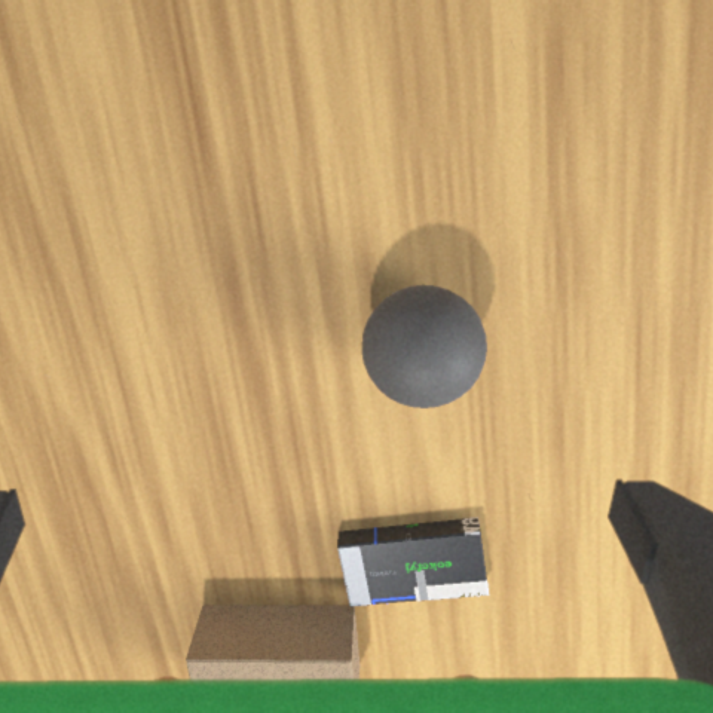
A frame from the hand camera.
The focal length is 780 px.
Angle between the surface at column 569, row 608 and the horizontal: 0°
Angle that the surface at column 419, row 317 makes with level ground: 50°
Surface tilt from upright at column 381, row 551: 89°
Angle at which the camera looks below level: 67°
